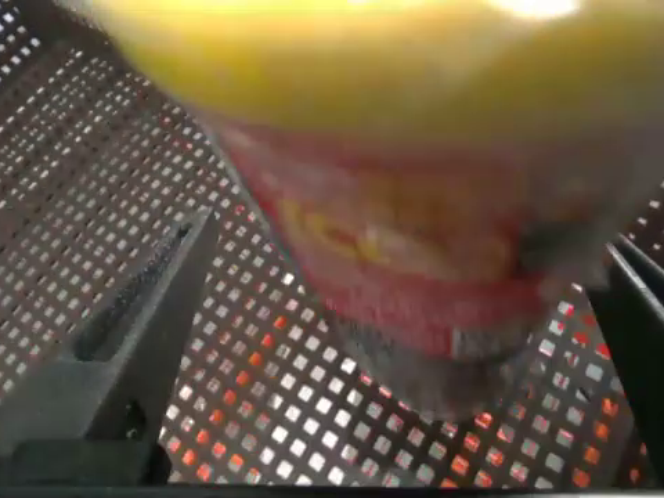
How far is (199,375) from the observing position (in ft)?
0.803

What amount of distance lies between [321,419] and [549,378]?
111 millimetres

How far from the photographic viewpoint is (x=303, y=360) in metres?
0.237

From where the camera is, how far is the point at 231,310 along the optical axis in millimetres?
258

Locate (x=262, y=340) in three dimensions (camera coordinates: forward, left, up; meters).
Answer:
(0.247, 0.037, -0.050)

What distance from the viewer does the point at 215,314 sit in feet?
0.848

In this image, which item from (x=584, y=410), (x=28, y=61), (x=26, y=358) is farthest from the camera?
(x=28, y=61)

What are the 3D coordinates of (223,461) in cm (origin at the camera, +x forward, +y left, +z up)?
(22.4, 5.3, -10.5)

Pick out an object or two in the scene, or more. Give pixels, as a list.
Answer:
- can (415, 305)

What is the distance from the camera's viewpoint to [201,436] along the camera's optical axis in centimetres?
23.1

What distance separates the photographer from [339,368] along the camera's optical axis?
23.1 cm

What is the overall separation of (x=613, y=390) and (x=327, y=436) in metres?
0.134

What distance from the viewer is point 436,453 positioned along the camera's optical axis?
0.660 ft

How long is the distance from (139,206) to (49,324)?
0.280 feet

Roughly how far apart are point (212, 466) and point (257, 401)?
0.037 metres

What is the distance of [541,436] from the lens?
0.194 metres

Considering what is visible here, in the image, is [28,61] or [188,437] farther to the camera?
[28,61]

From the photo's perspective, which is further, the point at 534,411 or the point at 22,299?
the point at 22,299
